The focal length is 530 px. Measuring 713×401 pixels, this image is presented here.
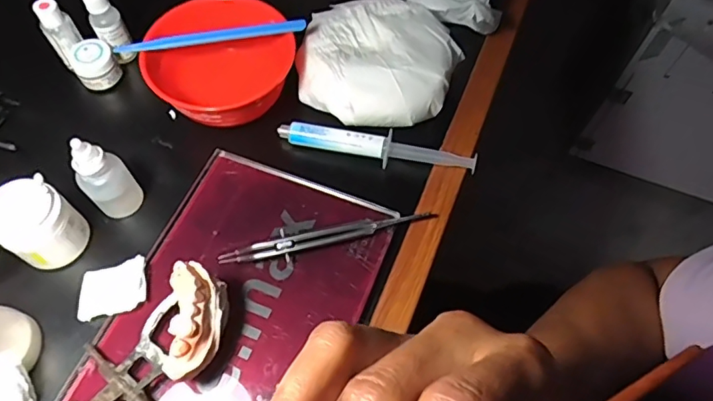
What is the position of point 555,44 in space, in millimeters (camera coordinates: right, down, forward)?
(394, -308, 1039)

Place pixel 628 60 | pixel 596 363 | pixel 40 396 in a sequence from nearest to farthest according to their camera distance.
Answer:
1. pixel 596 363
2. pixel 40 396
3. pixel 628 60

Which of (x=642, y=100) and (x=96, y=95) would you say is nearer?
(x=96, y=95)

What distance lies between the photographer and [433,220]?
375 mm

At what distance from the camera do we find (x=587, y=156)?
4.167ft

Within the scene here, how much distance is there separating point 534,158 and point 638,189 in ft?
0.826

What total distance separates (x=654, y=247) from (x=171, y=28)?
130.6cm

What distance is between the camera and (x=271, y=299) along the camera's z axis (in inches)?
13.61

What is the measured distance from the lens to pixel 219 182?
384mm

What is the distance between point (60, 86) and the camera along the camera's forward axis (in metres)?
0.438

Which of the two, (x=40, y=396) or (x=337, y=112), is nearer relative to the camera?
(x=40, y=396)

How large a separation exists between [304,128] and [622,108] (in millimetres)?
961

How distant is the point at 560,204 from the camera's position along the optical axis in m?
1.366

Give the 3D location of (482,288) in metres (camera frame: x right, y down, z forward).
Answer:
(0.188, 0.132, 0.783)

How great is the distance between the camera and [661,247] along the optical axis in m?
1.309

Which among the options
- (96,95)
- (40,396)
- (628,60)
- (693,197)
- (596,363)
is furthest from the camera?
(693,197)

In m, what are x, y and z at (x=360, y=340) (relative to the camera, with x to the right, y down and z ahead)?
(0.001, 0.046, 0.171)

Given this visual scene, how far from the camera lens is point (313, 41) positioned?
41.0 cm

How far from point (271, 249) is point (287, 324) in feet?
0.164

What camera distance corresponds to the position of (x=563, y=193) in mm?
1347

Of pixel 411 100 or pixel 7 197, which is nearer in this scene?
pixel 7 197

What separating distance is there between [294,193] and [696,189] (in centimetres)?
117.0

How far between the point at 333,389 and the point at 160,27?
12.63 inches
